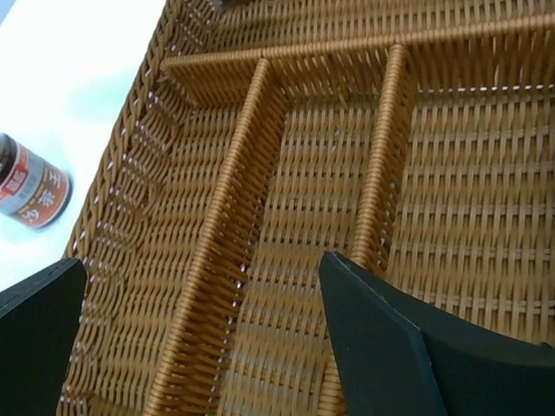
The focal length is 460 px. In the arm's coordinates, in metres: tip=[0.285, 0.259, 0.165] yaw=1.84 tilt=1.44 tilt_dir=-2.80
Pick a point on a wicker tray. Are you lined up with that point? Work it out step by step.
Wicker tray: at (384, 113)
Spot straight below the gripper: (324, 354)
Offset right in the image ≈ 0.064 m
Offset up in the image ≈ 0.103 m
Image right, in the arm's axes = (cos(yaw), sin(yaw)) = (cos(1.84), sin(1.84)) = (-0.266, 0.964)
Image up, in the arm's axes = (-sin(yaw), cos(yaw)) = (-0.964, -0.266)
Move = offset right * image right + offset up * image up = 0.064 * (-0.266, 0.964) + 0.103 * (-0.964, -0.266) = (-0.116, 0.034) m
Goal = tip + move = (0.285, 0.259) + (-0.116, 0.034) = (0.169, 0.293) m
Distance to move = sqrt((-0.116)^2 + 0.034^2) = 0.121 m
Lined up (within 0.02 m)? 0.121 >= 0.02, so no
